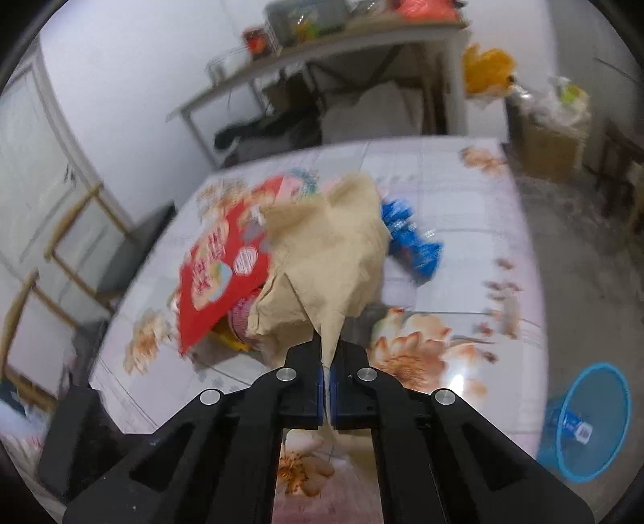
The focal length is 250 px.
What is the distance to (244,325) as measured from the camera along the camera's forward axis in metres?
0.167

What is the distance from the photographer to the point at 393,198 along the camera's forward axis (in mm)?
310

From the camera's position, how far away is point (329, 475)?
0.132 metres

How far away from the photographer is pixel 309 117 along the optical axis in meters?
1.054

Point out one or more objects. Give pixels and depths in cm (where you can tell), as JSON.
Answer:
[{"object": "blue bin", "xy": [592, 419]}, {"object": "blue wrapper", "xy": [411, 238], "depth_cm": 21.6}, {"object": "flowered table", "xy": [463, 202], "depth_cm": 26.6}, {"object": "red snack packet", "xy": [221, 278], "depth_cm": 19.6}, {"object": "crumpled brown paper bag", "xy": [330, 258]}]

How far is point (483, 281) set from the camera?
7.67 inches

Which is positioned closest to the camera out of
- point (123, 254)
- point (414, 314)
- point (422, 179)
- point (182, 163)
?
point (414, 314)

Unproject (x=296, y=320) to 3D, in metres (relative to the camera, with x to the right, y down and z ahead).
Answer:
(-0.017, 0.029, 0.127)

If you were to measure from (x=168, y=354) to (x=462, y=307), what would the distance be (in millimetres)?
332

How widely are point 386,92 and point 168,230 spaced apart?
111.8cm

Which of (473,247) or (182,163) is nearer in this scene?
(473,247)

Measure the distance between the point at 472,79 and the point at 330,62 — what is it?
90.5cm

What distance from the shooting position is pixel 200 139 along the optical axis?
951 millimetres

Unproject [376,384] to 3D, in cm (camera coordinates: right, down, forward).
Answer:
(1.5, 3.9, 7.3)

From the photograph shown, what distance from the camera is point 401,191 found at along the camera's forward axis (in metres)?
0.315

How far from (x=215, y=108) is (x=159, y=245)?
117.3 centimetres

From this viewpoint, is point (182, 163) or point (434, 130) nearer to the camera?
point (434, 130)

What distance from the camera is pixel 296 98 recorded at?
1.398 meters
